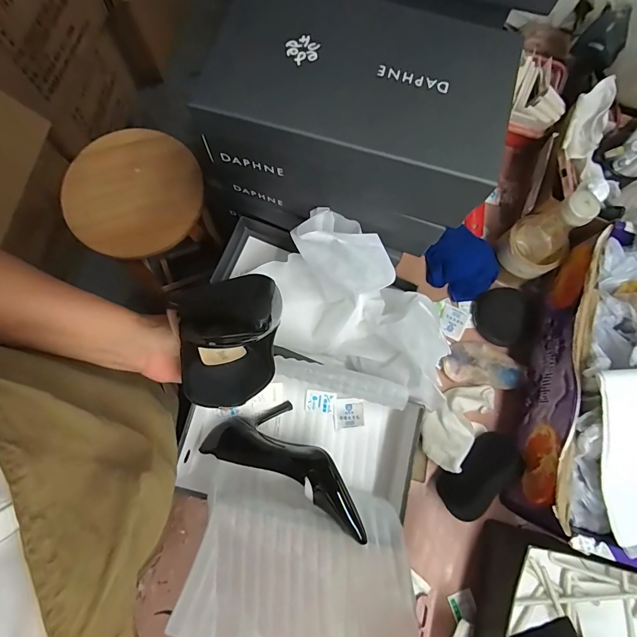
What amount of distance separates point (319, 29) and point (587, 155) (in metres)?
0.455

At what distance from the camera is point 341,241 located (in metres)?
0.466

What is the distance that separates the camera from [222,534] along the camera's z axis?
421 millimetres

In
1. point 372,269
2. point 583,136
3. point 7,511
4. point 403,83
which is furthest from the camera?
point 583,136

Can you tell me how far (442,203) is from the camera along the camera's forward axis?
0.394 m

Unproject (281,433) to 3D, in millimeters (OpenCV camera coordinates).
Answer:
(-56, 172, 566)

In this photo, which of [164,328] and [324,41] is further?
[324,41]

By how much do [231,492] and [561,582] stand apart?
0.470 meters

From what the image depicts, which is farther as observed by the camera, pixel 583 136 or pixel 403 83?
pixel 583 136

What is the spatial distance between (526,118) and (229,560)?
763 millimetres

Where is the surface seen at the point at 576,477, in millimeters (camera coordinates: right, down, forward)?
(301, 186, 440)

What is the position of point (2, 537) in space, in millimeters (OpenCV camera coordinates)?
(-167, 116, 199)

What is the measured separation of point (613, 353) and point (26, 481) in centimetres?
57.1

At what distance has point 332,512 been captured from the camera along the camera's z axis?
1.572ft

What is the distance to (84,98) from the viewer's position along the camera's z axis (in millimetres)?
1159

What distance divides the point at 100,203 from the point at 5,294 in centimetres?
52.2

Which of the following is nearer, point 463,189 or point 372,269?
point 463,189

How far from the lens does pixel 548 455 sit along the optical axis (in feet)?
1.547

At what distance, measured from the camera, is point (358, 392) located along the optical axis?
1.643 feet

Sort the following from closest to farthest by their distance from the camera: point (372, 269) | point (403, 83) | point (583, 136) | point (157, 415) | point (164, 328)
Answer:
1. point (164, 328)
2. point (403, 83)
3. point (157, 415)
4. point (372, 269)
5. point (583, 136)

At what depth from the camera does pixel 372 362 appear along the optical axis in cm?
54.2

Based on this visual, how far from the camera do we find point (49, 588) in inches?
7.90

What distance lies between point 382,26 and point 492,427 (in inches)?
20.92
